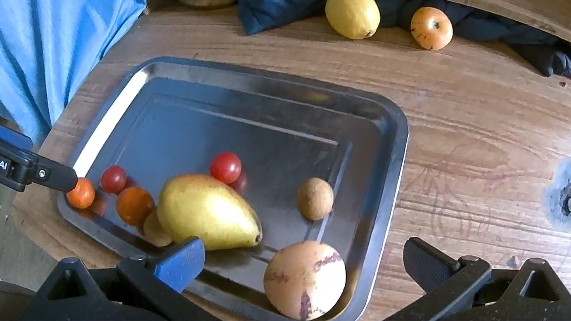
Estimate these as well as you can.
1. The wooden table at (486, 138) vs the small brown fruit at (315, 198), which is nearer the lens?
the small brown fruit
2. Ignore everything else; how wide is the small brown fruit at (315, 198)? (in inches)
around 1.0 in
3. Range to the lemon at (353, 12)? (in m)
around 0.280 m
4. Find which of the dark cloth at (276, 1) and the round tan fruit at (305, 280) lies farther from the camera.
the dark cloth
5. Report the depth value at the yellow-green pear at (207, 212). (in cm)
around 18.3 cm
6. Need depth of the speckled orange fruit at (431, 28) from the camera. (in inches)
around 10.9 in
